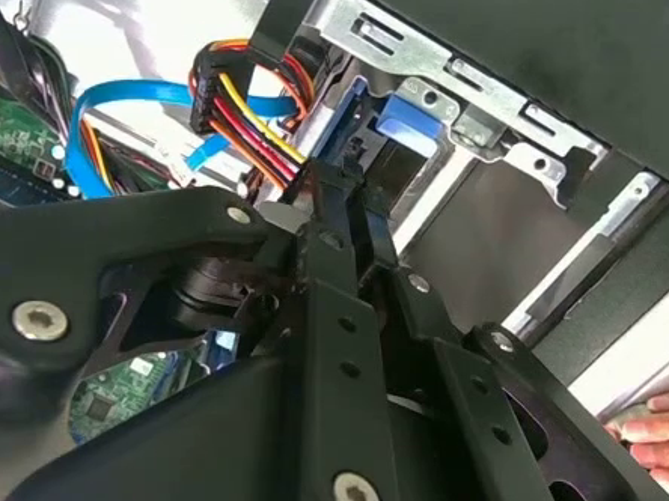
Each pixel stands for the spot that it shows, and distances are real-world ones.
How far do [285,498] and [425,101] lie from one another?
0.12m

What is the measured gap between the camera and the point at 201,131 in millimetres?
178

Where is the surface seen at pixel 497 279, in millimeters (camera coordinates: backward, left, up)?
(-226, -60, -11)

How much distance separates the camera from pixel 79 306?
0.248 ft

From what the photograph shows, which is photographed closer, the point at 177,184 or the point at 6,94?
the point at 177,184

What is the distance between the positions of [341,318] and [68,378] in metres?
0.04

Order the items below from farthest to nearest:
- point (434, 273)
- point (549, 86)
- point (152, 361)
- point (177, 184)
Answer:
point (152, 361) > point (434, 273) > point (177, 184) > point (549, 86)

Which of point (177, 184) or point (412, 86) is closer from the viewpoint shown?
point (412, 86)

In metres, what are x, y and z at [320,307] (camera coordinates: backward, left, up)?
(-0.097, 0.002, -0.009)

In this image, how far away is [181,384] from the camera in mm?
349

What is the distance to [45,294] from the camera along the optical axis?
7.4cm

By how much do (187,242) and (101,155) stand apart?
191 millimetres

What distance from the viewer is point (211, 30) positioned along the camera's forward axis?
30.5cm

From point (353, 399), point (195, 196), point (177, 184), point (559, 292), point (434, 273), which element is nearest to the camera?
point (353, 399)

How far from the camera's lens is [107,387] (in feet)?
1.33

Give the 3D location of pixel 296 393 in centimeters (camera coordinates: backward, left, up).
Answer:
(-8.1, 0.5, -1.9)

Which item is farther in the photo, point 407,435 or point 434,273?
point 434,273

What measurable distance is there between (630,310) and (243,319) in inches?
4.47

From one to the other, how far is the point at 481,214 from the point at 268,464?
228 mm

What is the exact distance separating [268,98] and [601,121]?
115 mm

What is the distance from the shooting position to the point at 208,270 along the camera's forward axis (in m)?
0.11

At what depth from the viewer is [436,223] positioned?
1.111 feet

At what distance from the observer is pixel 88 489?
61 millimetres
